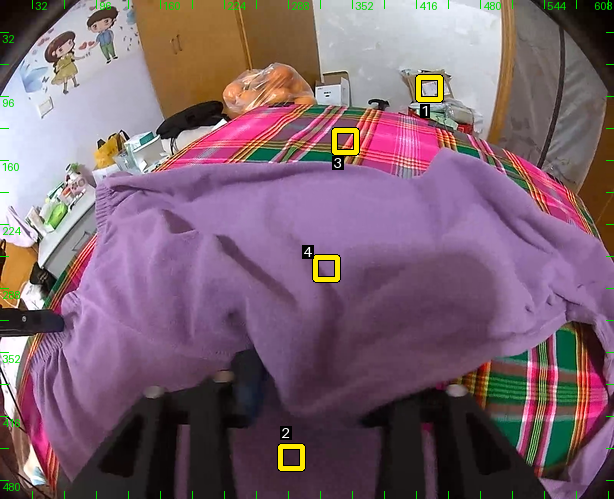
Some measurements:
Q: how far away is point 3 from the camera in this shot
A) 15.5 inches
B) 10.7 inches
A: B) 10.7 inches
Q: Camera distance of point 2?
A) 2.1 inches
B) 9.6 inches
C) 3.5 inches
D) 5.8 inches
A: C) 3.5 inches
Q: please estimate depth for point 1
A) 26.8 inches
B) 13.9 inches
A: A) 26.8 inches
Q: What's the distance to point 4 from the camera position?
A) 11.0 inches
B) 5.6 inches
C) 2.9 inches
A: B) 5.6 inches
